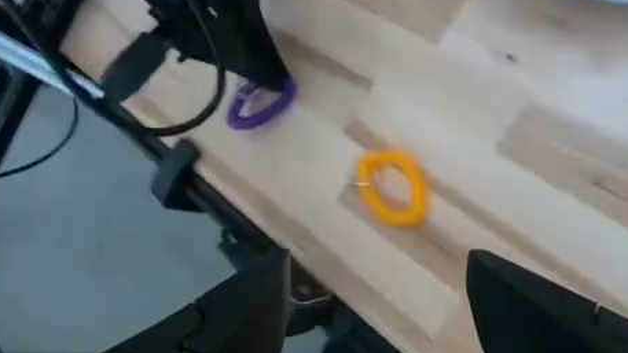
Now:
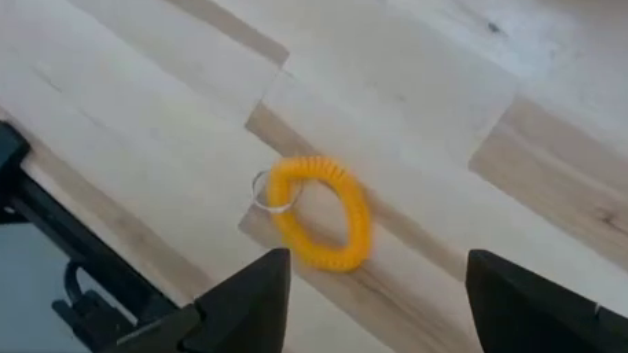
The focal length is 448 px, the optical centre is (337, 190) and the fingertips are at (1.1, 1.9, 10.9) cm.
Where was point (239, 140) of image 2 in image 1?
[339, 142]
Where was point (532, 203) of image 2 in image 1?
[542, 174]
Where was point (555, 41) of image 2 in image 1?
[553, 65]
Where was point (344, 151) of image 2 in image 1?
[409, 145]
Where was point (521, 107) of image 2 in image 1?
[531, 110]
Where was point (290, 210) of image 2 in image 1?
[372, 186]
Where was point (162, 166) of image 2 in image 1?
[286, 162]
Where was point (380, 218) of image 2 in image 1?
[434, 189]
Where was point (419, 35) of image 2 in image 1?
[460, 66]
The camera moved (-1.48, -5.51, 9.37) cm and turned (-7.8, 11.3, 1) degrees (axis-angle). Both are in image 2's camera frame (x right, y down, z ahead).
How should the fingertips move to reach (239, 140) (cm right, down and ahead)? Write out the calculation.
Match in image 1: (339, 142)
Lens distortion: small
Without the rotation = (339, 142) rotated by (7.8, -11.3, -1) degrees = (247, 78)
Disparity in y = 78 - 140 = -62 px
Pixels from centre = 78 - 190 = -112 px
Depth = (focal length * move down - pixels from centre * move ahead) / disparity = (448 * (-5.51) - (-112) * 9.37) / (-62) = (-2468.48 - (-1049.44)) / (-62) = -1419.04 / (-62) = 22.9 cm
Right of the camera = (x - centre x) * depth / focal length = (239 - 337) * 22.9 / 448 = -5.0 cm
Down from the camera = (y - centre y) * depth / focal length = (140 - 190) * 22.9 / 448 = -2.6 cm
Offset = (right, down, depth) - fingertips = (-5.0, -2.6, 22.9) - (1.1, 1.9, 10.9) = (-6.1, -4.5, 12.0) cm
Would the fingertips close on that exact spot? no
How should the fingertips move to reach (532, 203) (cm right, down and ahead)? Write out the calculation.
Match in image 1: (542, 174)
Lens distortion: small
Without the rotation = (542, 174) rotated by (7.8, -11.3, -1) degrees = (444, 113)
Disparity in y = 113 - 203 = -90 px
Pixels from centre = 113 - 190 = -77 px
Depth = (focal length * move down - pixels from centre * move ahead) / disparity = (448 * (-5.51) - (-77) * 9.37) / (-90) = (-2468.48 - (-721.49)) / (-90) = -1746.99 / (-90) = 19.4 cm
Right of the camera = (x - centre x) * depth / focal length = (532 - 337) * 19.4 / 448 = 8.4 cm
Down from the camera = (y - centre y) * depth / focal length = (203 - 190) * 19.4 / 448 = 0.6 cm
Offset = (right, down, depth) - fingertips = (8.4, 0.6, 19.4) - (1.1, 1.9, 10.9) = (7.3, -1.3, 8.5) cm
Would the fingertips close on that exact spot? no
